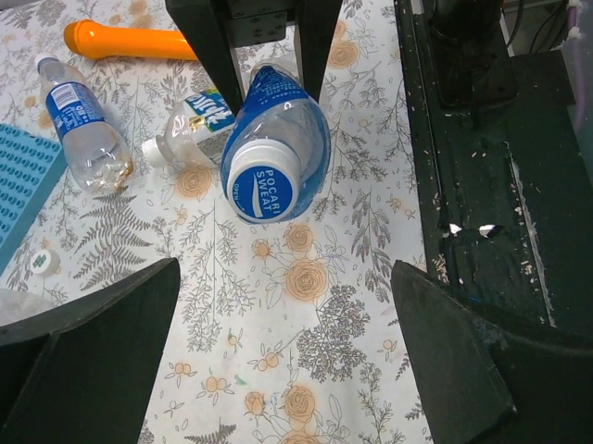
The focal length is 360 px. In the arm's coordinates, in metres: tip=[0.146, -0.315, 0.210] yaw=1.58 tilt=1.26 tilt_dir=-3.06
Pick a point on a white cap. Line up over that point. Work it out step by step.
White cap: at (264, 175)
Spot straight below the gripper: (339, 321)
Error right in the picture: about -0.005 m
Error up in the picture: about 0.034 m
Picture right, in the arm's axes = (cos(yaw), sin(yaw)) = (cos(1.58), sin(1.58)) = (-0.009, 1.000)
Picture up, in the arm's axes = (-sin(yaw), cos(yaw)) = (-1.000, -0.009)
Move = error right * picture right + error up * picture up = -0.005 * (-0.009, 1.000) + 0.034 * (-1.000, -0.009) = (-0.034, -0.005) m
Goal = tip + move = (0.146, -0.315) + (-0.034, -0.005) = (0.112, -0.320) m
Distance to move = sqrt((-0.034)^2 + (-0.005)^2) = 0.034 m
Lined up before the move (within 0.02 m)? 0.034 >= 0.02, so no
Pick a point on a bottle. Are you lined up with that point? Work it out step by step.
Bottle: at (97, 154)
Spot straight below the gripper: (339, 321)
Error right in the picture: about -0.242 m
Error up in the picture: about 0.172 m
Picture right, in the arm's axes = (cos(yaw), sin(yaw)) = (cos(1.58), sin(1.58)) = (-0.009, 1.000)
Picture up, in the arm's axes = (-sin(yaw), cos(yaw)) = (-1.000, -0.009)
Move = error right * picture right + error up * picture up = -0.242 * (-0.009, 1.000) + 0.172 * (-1.000, -0.009) = (-0.170, -0.244) m
Goal = tip + move = (0.146, -0.315) + (-0.170, -0.244) = (-0.024, -0.559) m
Distance to move = sqrt((-0.170)^2 + (-0.244)^2) = 0.297 m
Lined up (within 0.02 m)? 0.297 >= 0.02, so no
